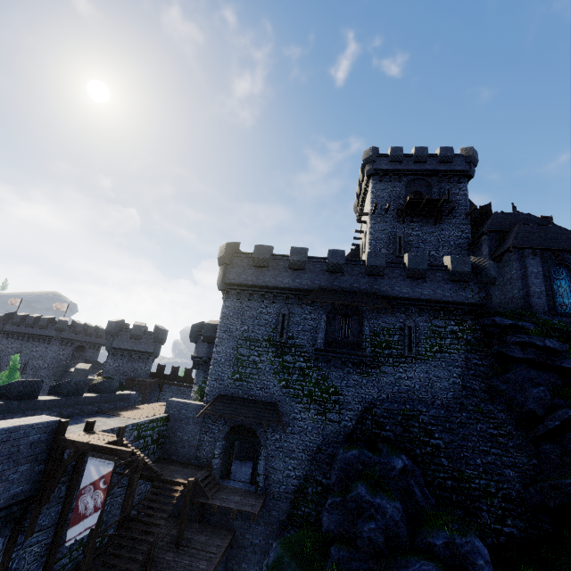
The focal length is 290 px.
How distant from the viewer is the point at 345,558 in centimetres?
1392

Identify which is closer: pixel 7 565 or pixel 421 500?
pixel 7 565

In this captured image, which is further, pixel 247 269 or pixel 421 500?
pixel 247 269

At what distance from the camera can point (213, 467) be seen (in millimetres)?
19438

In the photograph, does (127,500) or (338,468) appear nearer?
(127,500)

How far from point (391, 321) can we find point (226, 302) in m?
12.9

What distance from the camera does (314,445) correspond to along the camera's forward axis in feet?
63.3

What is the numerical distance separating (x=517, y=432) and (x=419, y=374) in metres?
6.12

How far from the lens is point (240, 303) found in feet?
75.7

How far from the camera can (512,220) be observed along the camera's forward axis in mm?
25953

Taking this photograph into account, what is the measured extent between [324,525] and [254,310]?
46.0 ft

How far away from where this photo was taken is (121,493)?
53.9 feet

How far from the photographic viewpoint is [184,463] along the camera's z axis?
1958cm

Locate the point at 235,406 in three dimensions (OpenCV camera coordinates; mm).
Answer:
(-3523, 8601, 20312)

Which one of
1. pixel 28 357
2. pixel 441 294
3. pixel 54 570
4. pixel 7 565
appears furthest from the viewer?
pixel 28 357

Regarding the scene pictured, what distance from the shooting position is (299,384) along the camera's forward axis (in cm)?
2062

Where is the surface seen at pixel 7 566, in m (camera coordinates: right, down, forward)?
(-10.20, 10.33, 10.48)

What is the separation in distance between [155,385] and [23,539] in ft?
88.2

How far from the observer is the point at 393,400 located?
63.9ft

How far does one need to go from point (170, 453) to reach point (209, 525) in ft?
16.7

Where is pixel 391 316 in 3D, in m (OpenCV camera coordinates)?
(7.87, 2.29, 21.27)

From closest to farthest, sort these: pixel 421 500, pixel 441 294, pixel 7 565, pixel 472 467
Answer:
pixel 7 565, pixel 421 500, pixel 472 467, pixel 441 294

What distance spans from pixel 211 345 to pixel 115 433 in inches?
464
